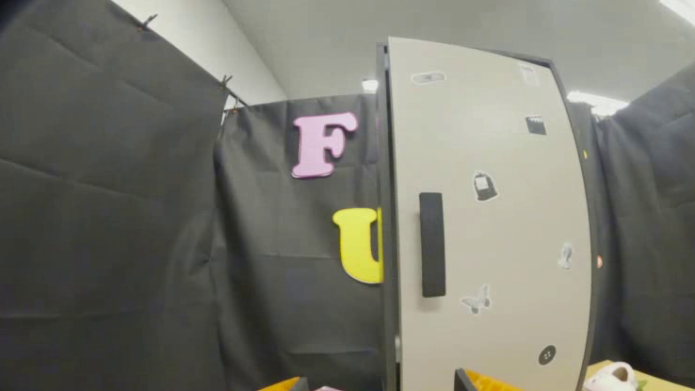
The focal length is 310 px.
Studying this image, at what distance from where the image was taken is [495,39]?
6.874ft

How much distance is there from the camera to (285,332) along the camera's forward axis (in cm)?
98.6

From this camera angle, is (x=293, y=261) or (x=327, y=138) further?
(x=327, y=138)

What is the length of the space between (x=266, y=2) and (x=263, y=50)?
2.225 feet

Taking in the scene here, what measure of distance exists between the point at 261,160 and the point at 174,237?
54.1 centimetres

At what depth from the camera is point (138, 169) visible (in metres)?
0.841

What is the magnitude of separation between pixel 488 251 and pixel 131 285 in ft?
3.153

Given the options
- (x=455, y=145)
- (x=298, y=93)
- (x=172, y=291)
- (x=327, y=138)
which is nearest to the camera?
(x=455, y=145)

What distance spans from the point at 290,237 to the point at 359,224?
272mm

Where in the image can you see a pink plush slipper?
(608,386)

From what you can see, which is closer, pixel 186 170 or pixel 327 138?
pixel 186 170

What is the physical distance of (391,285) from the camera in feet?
1.462

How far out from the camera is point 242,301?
1.047 metres

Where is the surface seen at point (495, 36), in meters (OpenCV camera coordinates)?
(1.237, -1.625, 2.058)

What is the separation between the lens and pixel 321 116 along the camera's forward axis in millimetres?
1389

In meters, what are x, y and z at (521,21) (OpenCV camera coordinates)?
(1.341, -1.662, 1.751)

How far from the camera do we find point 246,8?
2001mm

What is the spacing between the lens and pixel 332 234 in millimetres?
1127
